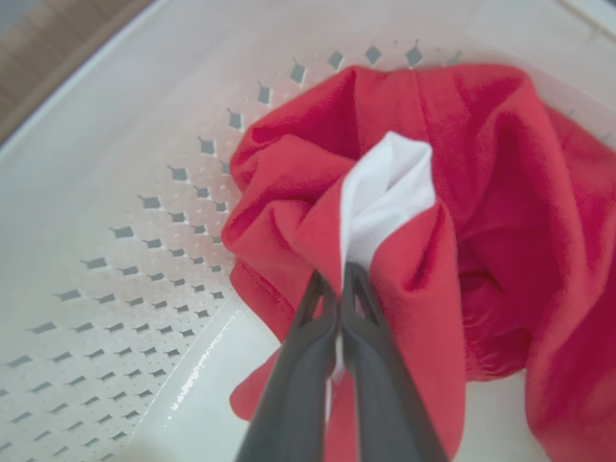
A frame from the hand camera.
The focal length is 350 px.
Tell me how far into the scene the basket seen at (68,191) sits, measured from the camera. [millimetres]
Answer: 102 mm.
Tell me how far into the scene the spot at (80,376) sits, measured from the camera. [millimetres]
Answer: 160 mm.
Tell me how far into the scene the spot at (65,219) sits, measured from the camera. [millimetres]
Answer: 107 mm.
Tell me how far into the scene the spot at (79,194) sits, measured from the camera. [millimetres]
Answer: 105 mm.
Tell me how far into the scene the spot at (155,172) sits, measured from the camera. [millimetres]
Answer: 119 mm.
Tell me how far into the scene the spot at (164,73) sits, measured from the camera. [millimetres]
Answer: 94 mm.
